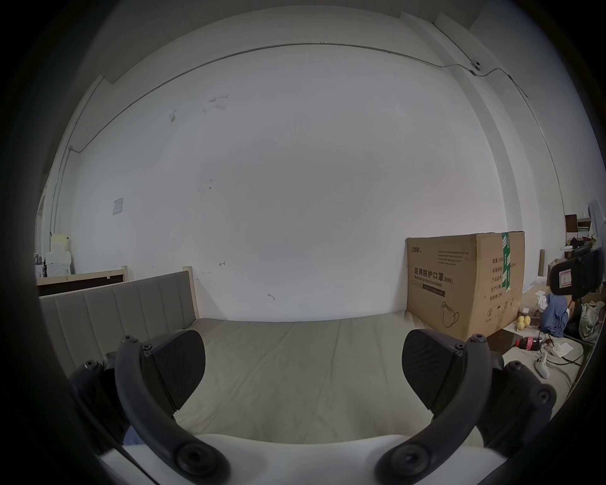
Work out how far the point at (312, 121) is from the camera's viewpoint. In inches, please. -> 44.0
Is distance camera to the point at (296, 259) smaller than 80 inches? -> Yep
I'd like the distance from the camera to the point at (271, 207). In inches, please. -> 44.4
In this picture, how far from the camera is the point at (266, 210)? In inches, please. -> 44.4
